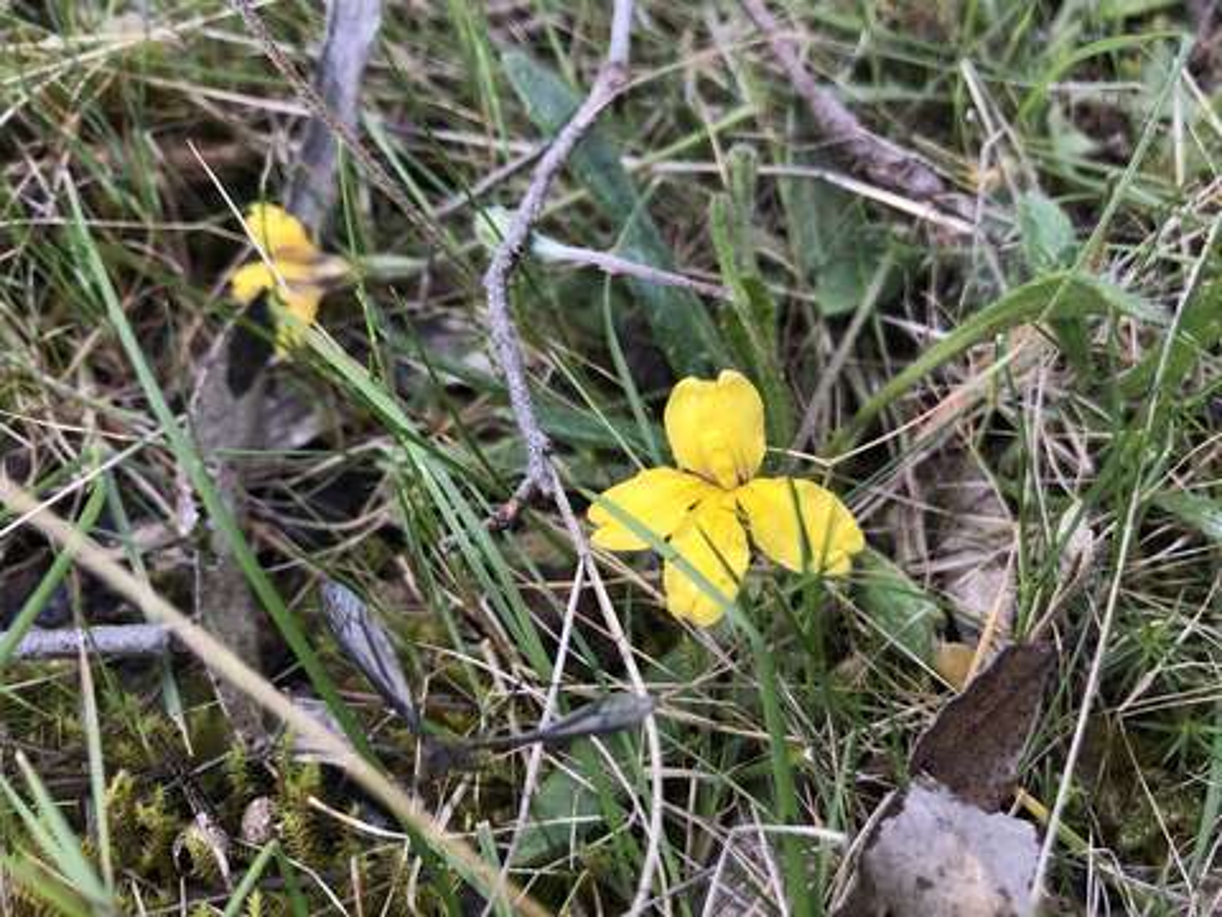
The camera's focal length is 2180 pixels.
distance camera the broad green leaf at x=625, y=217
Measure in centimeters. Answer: 30cm
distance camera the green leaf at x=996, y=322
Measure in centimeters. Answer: 27cm
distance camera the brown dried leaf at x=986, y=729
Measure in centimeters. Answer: 25cm
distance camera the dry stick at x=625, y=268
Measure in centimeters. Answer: 27cm
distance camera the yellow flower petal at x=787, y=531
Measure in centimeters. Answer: 25cm
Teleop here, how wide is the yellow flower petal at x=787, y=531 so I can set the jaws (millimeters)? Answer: 10mm
